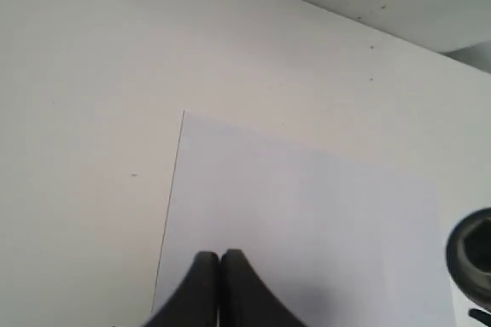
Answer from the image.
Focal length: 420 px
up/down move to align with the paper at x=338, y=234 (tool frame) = down by 13.0 centimeters
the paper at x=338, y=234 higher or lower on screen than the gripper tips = higher
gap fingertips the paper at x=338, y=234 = 34.6 centimeters
